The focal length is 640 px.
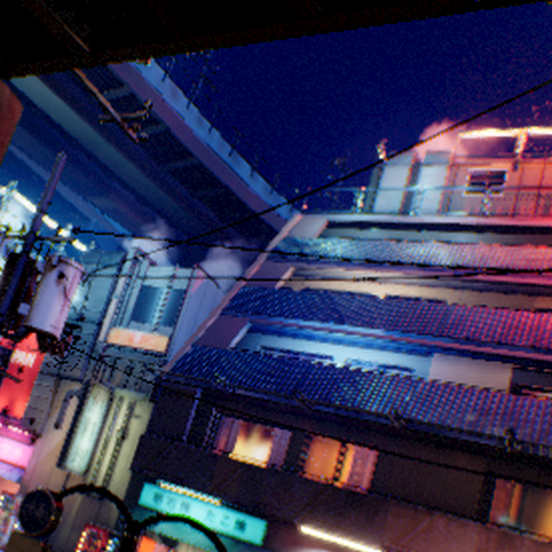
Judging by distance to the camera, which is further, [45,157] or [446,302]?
[45,157]

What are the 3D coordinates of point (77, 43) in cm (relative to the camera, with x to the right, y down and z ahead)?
(-285, -329, 914)

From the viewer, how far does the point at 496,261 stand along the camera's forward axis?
23240mm

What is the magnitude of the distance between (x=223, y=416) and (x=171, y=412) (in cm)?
191

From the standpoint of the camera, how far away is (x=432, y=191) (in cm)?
2762

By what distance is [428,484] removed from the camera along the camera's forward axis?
1752cm

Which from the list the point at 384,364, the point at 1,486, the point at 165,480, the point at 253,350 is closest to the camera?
the point at 165,480

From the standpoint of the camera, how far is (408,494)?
17547 mm

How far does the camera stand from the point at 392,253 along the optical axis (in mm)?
24752

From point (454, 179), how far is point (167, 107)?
18.8 metres

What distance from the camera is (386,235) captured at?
28091 millimetres

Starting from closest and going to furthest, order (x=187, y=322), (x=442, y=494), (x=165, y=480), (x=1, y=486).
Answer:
(x=442, y=494)
(x=165, y=480)
(x=187, y=322)
(x=1, y=486)

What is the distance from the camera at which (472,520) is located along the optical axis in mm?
16927

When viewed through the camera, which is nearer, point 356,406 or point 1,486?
point 356,406

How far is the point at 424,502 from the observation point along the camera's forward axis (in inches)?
682

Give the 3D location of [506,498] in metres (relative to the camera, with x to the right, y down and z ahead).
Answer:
(5.76, 5.78, 17.40)

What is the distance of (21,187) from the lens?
5618cm

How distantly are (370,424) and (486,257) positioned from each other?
8406mm

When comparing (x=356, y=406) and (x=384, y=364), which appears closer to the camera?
(x=356, y=406)

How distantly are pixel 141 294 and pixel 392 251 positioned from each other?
9744mm

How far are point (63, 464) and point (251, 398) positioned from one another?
796 cm

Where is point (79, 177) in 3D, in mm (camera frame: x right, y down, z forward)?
(-14140, -7016, 45029)

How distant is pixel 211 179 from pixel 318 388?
1109 inches
